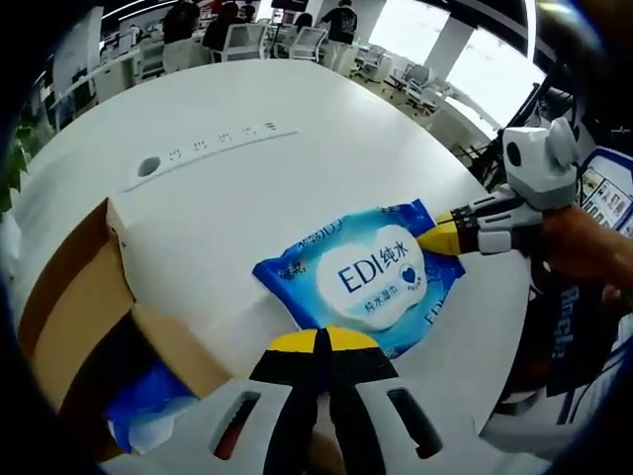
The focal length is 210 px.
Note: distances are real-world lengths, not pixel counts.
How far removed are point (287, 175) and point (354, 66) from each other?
14.820 feet

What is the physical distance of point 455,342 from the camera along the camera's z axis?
203 millimetres

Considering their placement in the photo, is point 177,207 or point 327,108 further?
point 327,108

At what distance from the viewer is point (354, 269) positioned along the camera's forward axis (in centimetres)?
14.8

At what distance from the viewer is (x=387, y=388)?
55mm

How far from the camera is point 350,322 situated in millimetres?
127

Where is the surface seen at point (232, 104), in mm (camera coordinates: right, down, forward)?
(-189, -273, 343)

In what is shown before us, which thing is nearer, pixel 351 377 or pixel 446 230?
pixel 351 377

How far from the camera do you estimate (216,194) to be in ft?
0.730

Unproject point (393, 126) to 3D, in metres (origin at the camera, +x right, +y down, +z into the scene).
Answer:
(0.180, -0.284, 0.469)

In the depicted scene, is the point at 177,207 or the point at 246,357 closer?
the point at 246,357

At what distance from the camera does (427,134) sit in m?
0.535

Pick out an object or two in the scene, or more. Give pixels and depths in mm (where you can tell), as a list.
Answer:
- wipes pack (361, 277): 147 mm
- worktop (257, 109): 348 mm
- shoe box (74, 317)

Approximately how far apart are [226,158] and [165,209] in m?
0.112

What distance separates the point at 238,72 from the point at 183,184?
51.5 cm

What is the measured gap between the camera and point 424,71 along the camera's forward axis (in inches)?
103.36

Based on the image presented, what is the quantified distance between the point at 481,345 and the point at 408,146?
1.401 feet

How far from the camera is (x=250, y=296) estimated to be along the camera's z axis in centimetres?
17.8
